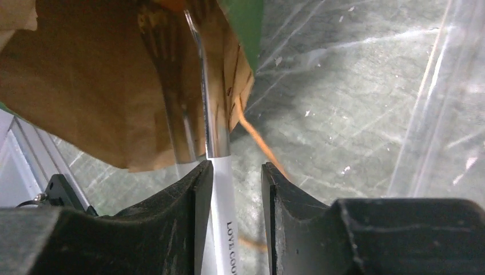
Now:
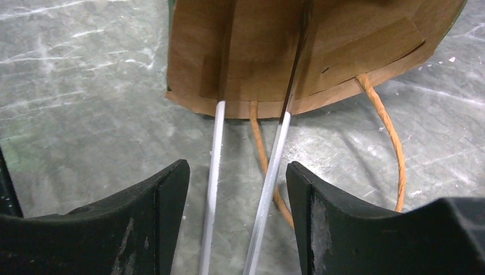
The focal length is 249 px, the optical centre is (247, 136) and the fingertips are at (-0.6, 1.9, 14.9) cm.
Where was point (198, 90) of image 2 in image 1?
[155, 149]
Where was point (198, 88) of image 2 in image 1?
[155, 147]
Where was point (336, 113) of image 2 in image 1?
[265, 113]
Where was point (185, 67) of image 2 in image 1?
[140, 136]
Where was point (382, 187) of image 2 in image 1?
[314, 173]
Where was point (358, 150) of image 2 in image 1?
[289, 143]
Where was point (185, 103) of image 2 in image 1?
[147, 168]
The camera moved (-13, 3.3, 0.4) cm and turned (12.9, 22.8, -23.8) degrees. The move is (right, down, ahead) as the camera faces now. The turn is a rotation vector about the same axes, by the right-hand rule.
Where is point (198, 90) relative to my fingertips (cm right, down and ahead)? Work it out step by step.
Same point in image 1: (155, 149)
Lens distortion: small
Corrected for the turn = (155, 149) rotated by (-12.9, -22.8, 23.8) degrees = (3, 142)
Shift in x = 3 - 198 = -195 px
Pixels from centre = 3 - 247 = -244 px
Depth = (focal length · move right - pixels from centre · move ahead) / shift = (249 · (-13) - (-244) · 0.4) / (-195) = (-3237 - (-97.6)) / (-195) = -3139.4 / (-195) = 16.1 cm
Right of the camera = (x - centre x) · depth / focal length = (198 - 247) · 16.1 / 249 = -3.2 cm
Down from the camera = (y - centre y) · depth / focal length = (90 - 136) · 16.1 / 249 = -3.0 cm
From the fingertips = (right, down, depth) - fingertips = (-3.2, -3.0, 16.1) - (-0.6, 1.9, 14.9) = (-2.6, -4.9, 1.2) cm
Between the fingers? no
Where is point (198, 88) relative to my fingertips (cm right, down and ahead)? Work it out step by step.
Same point in image 1: (155, 147)
Lens distortion: small
Corrected for the turn = (155, 147) rotated by (-12.9, -22.8, 23.8) degrees = (5, 139)
Shift in x = 5 - 198 = -193 px
Pixels from centre = 5 - 247 = -242 px
Depth = (focal length · move right - pixels from centre · move ahead) / shift = (249 · (-13) - (-242) · 0.4) / (-193) = (-3237 - (-96.8)) / (-193) = -3140.2 / (-193) = 16.3 cm
Right of the camera = (x - centre x) · depth / focal length = (198 - 247) · 16.3 / 249 = -3.2 cm
Down from the camera = (y - centre y) · depth / focal length = (88 - 136) · 16.3 / 249 = -3.1 cm
From the fingertips = (right, down, depth) - fingertips = (-3.2, -3.1, 16.3) - (-0.6, 1.9, 14.9) = (-2.6, -5.0, 1.4) cm
Between the fingers? no
